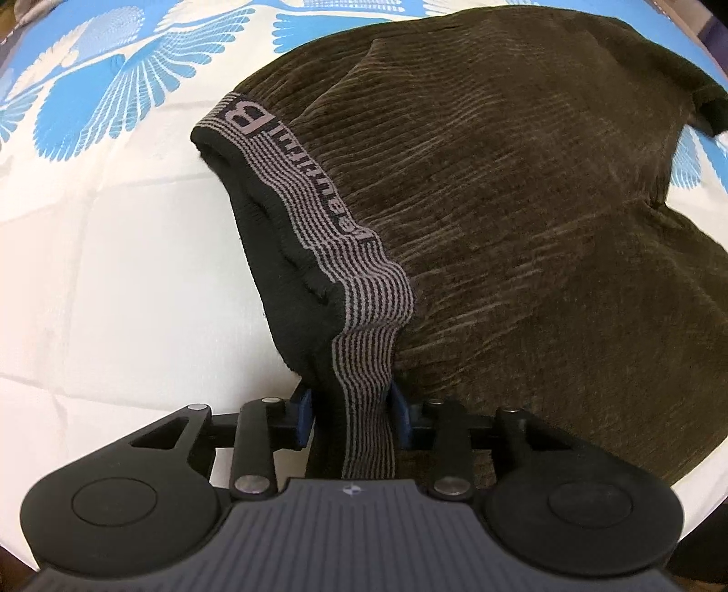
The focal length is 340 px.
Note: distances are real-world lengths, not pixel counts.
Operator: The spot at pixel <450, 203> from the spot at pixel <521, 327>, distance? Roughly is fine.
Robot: 8 cm
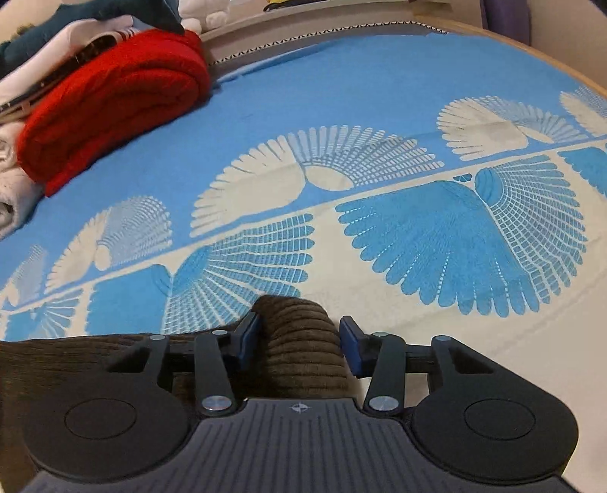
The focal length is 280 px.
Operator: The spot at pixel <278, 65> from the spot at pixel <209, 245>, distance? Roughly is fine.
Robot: 60 cm
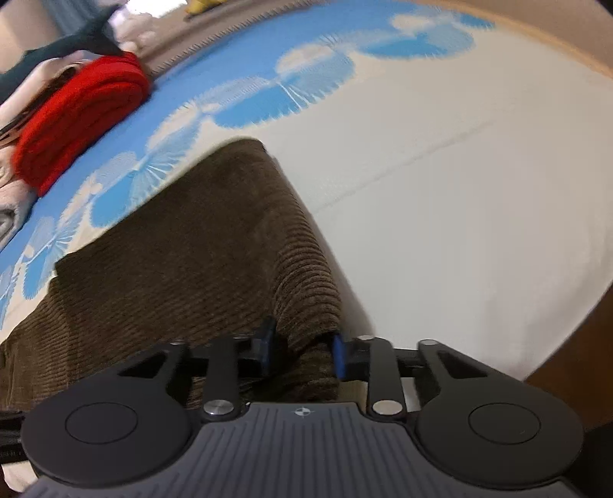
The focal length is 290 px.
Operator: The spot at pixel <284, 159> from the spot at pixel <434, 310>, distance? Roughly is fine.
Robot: 24 cm
